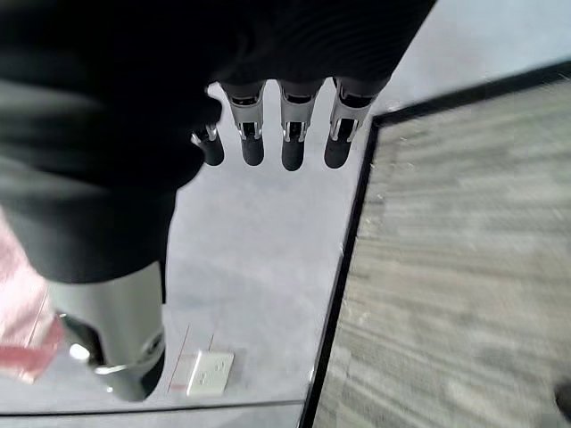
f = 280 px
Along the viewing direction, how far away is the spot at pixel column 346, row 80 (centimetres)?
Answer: 9.7
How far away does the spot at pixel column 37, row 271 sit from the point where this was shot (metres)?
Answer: 0.062
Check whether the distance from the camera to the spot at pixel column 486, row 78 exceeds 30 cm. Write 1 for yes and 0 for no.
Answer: 1
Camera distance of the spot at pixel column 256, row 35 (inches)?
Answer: 2.4
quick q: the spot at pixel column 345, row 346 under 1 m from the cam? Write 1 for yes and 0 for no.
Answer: 1
